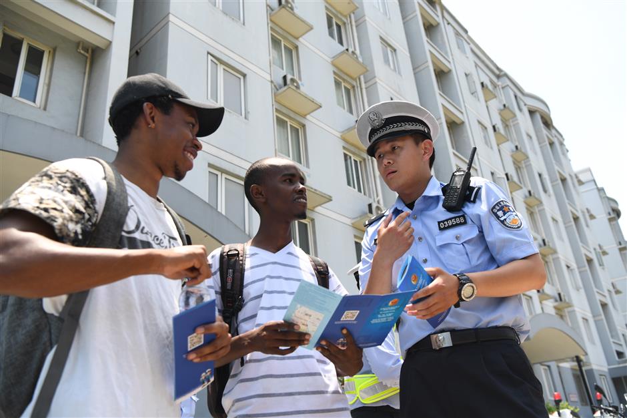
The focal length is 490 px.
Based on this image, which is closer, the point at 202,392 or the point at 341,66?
the point at 202,392

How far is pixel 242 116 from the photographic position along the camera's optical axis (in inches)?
442

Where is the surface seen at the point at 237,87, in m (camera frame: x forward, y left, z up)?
(11.57, 1.82, 2.90)

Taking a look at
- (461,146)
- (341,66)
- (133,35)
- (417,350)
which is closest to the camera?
(417,350)

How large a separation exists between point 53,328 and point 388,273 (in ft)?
5.17

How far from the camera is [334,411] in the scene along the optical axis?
8.21 ft

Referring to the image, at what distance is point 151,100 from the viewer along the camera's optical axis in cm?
215

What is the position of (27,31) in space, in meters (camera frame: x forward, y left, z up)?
(8.53, 5.03, 3.12)

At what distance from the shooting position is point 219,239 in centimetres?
718

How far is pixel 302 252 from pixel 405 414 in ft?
4.27

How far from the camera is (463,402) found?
7.23 ft

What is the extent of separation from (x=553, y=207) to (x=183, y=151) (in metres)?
31.1

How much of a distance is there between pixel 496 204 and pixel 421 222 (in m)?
0.43

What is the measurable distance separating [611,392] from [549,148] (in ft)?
52.8

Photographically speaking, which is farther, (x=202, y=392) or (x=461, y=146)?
(x=461, y=146)

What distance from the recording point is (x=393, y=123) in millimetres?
3025

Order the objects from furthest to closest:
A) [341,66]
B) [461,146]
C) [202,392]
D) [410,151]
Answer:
[461,146], [341,66], [202,392], [410,151]

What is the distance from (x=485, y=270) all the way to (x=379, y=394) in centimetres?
184

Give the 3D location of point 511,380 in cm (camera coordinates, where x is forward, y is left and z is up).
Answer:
(219, -90, -77)

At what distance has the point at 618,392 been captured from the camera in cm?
2761

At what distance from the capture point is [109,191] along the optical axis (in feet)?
5.64

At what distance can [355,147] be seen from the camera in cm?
1525

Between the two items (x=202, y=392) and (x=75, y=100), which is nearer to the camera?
(x=202, y=392)
